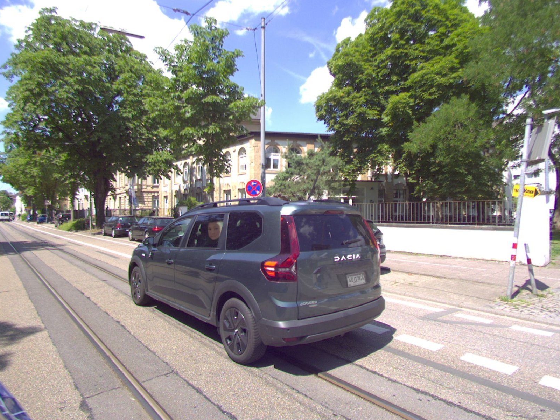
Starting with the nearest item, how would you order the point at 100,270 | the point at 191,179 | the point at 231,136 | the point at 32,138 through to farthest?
the point at 100,270 < the point at 231,136 < the point at 32,138 < the point at 191,179

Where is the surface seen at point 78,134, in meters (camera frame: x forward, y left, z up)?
(26.19, 15.39, 5.58)

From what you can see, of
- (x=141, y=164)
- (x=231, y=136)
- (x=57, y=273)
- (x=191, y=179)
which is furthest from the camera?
(x=191, y=179)

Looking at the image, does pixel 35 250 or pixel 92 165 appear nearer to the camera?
pixel 35 250

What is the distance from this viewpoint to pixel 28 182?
5153 centimetres

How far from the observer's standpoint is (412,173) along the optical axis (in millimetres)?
23199

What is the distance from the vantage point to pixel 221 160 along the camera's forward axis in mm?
14227

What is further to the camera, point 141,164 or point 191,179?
point 191,179

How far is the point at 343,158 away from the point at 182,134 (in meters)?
13.2

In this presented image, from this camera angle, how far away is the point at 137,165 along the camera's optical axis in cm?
2642

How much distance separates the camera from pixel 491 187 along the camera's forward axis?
1777 cm

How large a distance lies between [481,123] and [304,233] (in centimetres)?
1689

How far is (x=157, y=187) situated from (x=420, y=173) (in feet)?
138

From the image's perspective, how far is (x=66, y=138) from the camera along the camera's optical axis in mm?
27891

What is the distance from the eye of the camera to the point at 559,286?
7.29m

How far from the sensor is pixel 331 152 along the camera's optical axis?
81.6 ft

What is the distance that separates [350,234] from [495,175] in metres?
18.5

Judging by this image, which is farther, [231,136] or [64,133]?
[64,133]

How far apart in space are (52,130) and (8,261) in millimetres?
21665

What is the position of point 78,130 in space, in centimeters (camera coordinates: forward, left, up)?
(2593, 1525, 588)

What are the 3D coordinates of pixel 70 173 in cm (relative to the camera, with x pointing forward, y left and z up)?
(3560, 2177, 374)

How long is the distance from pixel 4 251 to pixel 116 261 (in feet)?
22.2

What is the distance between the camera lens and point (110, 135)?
27.5 metres
